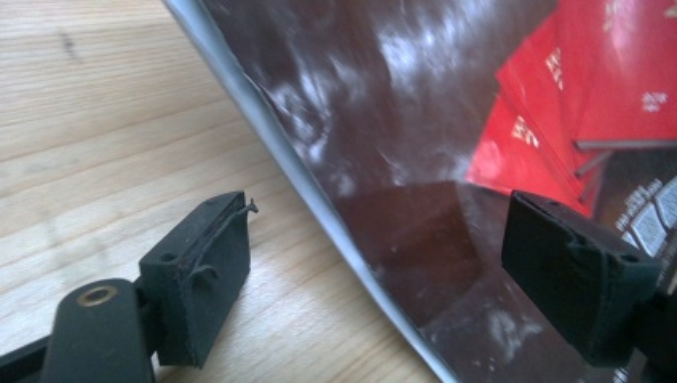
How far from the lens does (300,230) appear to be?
11.6cm

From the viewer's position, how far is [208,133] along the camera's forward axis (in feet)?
0.404

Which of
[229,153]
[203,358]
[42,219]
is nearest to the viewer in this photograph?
[203,358]

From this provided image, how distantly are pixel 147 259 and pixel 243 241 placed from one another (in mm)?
29

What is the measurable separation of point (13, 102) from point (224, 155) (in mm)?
65

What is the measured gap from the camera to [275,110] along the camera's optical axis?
85 millimetres

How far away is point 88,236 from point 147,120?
44 mm

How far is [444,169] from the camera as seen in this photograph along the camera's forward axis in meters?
0.108

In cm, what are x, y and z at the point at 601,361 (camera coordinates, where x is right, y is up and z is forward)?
(5.0, -3.2, 6.5)

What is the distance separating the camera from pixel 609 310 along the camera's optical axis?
6.2cm

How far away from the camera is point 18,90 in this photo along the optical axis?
0.111m

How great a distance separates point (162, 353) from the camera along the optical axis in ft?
0.212

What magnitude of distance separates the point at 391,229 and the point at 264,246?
41 mm

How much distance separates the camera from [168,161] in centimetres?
11.4

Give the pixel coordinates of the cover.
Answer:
(415, 120)

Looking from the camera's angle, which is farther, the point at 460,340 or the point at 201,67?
the point at 201,67

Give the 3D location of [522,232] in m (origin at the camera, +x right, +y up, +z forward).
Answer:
(0.046, -0.010, 0.086)
